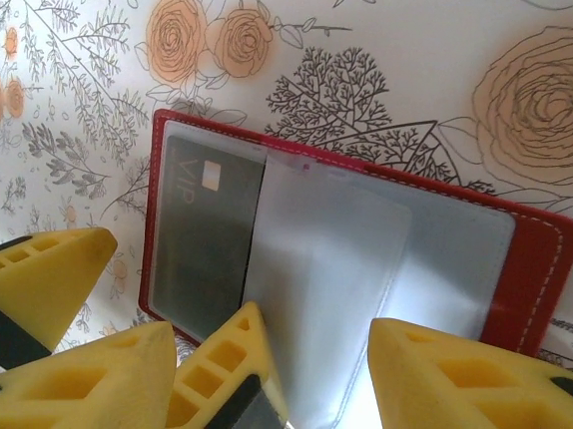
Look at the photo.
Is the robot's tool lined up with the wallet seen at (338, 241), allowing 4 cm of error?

Yes.

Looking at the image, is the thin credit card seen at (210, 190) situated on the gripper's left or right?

Left.

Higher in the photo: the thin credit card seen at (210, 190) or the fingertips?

The thin credit card seen at (210, 190).

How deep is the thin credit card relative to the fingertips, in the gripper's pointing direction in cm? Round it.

~8 cm.

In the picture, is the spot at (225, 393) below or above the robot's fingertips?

Below.

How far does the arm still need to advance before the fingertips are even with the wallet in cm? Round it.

~4 cm.

